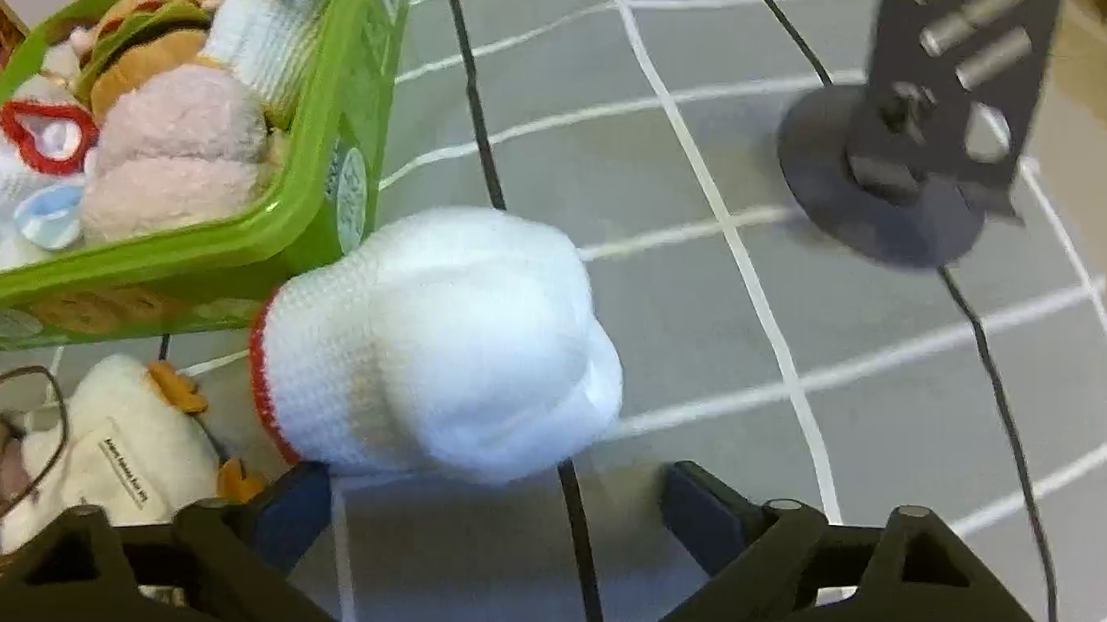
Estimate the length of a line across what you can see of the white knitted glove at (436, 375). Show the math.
Physical size: about 5.9 cm
Edge pixels: (436, 208), (436, 470)
Apparent size = 470 - 208 = 262 px
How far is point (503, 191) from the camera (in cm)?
20.4
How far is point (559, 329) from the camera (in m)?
0.120
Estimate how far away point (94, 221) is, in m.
0.157
